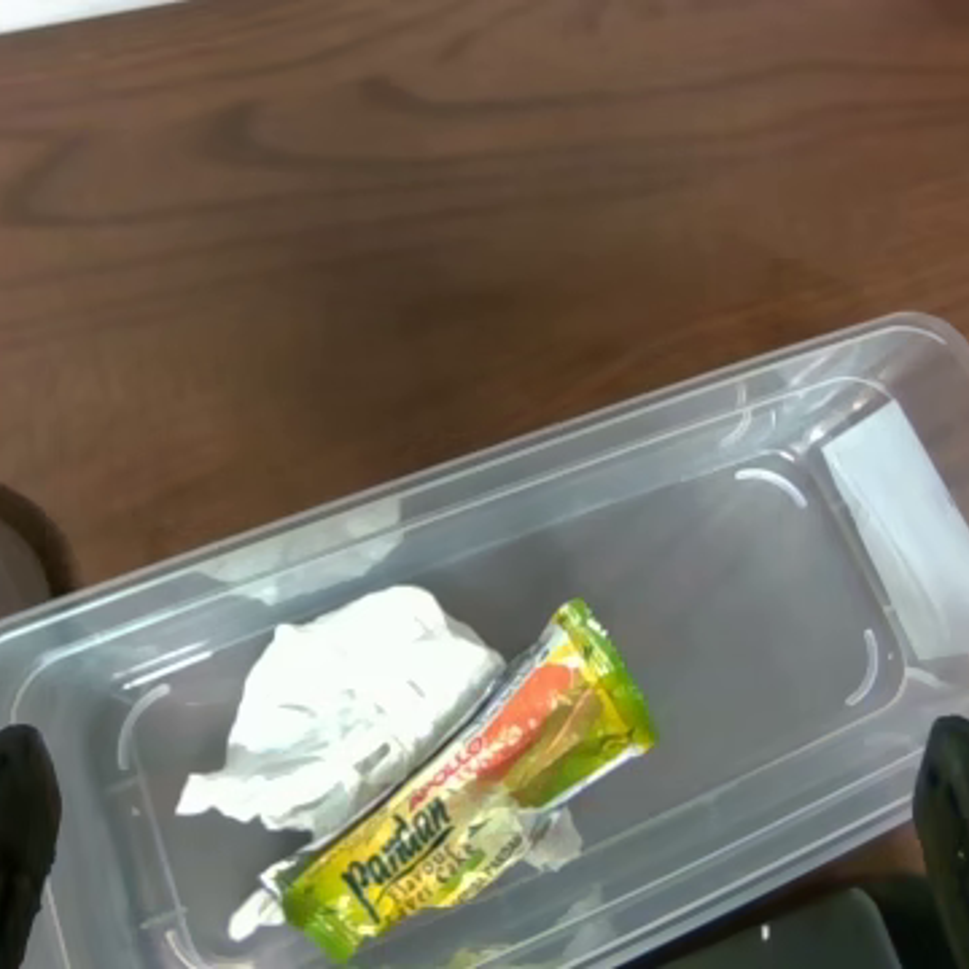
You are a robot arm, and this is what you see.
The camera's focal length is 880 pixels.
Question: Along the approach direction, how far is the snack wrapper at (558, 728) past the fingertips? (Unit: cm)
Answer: 15.1 cm

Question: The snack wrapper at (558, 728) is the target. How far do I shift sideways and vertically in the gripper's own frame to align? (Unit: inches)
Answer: right 1.1 in; down 4.6 in

